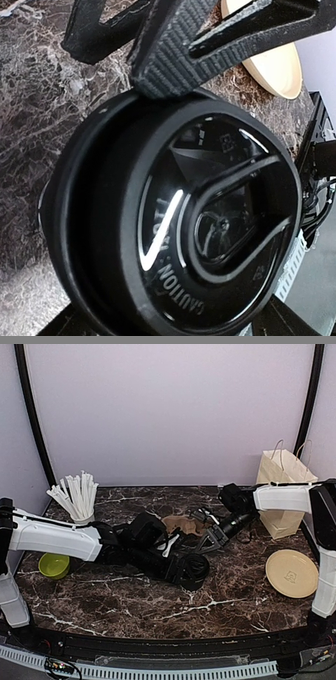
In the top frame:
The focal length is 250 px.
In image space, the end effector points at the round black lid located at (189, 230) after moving up.
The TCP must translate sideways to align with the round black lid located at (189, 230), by 0.003 metres right.
